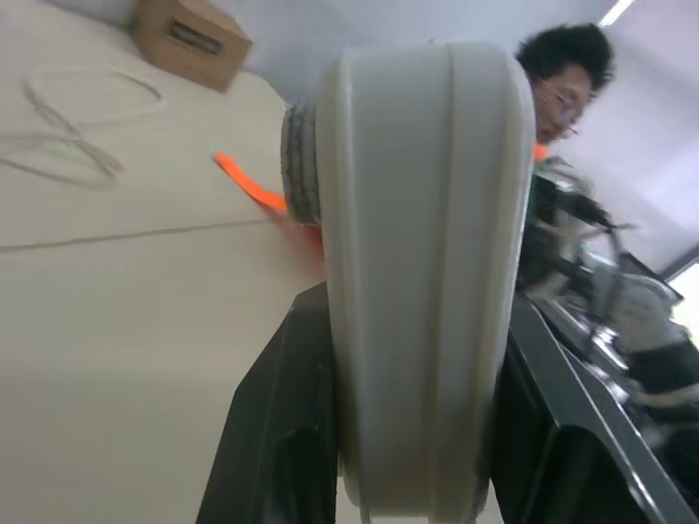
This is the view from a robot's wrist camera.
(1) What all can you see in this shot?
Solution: A white container with a ridged cap, black gripper fingers, an orange strip, a pale cord, a brown box, a table, and a person wearing glasses next to some equipment.
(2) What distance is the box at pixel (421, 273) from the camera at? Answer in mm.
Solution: About 58mm
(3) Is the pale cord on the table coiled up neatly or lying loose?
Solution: It's lying loose on the table.
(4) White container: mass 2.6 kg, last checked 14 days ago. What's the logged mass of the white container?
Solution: 2.6 kg
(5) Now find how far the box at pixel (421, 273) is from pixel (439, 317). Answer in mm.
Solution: About 7mm
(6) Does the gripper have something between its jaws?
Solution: Yes, it does.
